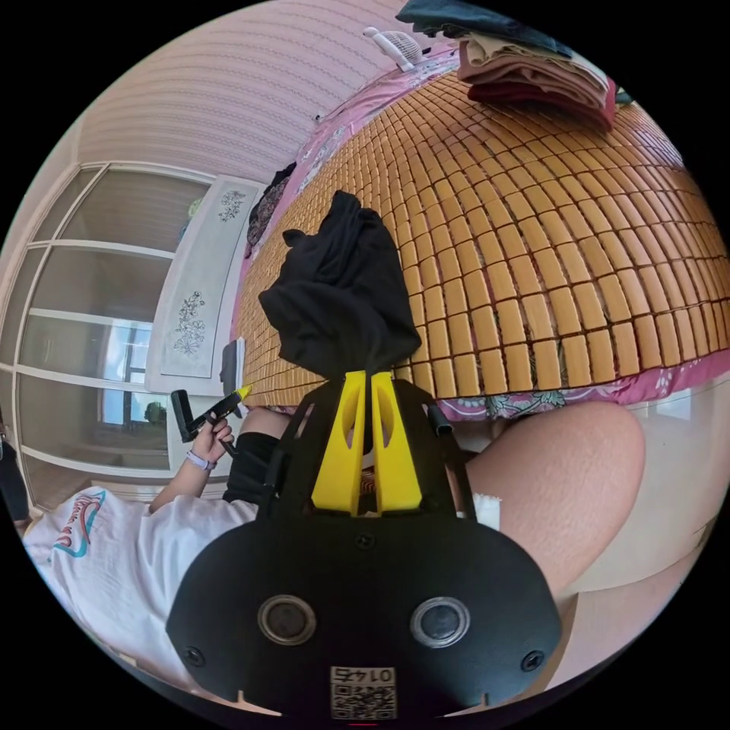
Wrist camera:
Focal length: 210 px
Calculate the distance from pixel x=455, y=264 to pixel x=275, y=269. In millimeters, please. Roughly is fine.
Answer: 691 millimetres
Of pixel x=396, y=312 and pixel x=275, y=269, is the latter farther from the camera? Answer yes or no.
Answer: Yes
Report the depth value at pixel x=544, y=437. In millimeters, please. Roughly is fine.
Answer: 125 millimetres
